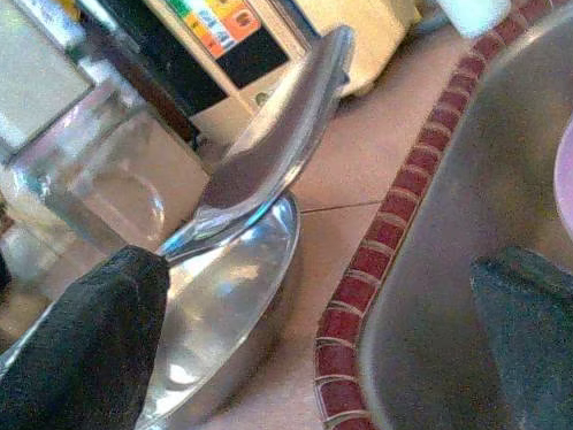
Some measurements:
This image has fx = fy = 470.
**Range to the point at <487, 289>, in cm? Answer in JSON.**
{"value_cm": 9.1}

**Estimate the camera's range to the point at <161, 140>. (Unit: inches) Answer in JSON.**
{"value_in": 16.8}

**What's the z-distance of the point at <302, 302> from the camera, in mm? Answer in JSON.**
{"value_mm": 243}

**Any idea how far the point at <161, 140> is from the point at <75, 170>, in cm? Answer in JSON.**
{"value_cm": 8.0}

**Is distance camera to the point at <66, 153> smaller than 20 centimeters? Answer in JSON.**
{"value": false}

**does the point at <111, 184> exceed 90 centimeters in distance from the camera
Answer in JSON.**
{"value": false}

